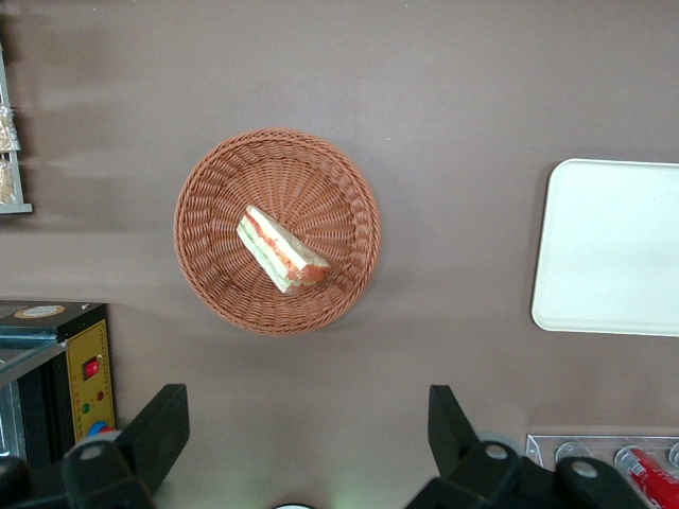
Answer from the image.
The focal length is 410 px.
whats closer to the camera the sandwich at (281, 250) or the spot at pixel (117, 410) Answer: The sandwich at (281, 250)
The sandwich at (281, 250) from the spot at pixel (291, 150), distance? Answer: 150 mm
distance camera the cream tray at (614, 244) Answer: 622 mm
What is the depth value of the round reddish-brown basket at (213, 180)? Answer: 595 mm
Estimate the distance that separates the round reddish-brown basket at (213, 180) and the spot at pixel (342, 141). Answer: 196 mm
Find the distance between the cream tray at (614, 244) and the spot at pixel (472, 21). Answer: 391 mm
